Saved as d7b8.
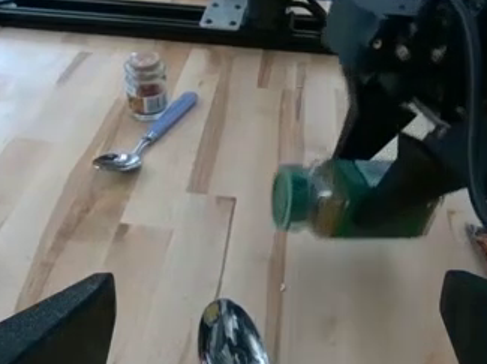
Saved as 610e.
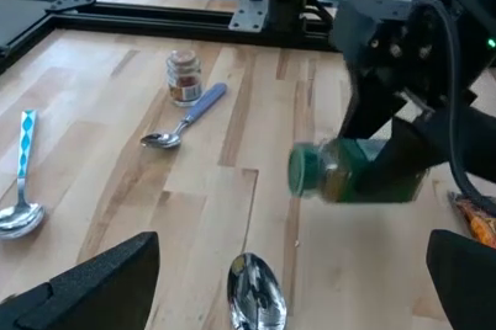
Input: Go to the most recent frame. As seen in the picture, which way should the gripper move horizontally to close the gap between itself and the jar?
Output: right
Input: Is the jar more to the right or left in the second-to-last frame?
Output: right
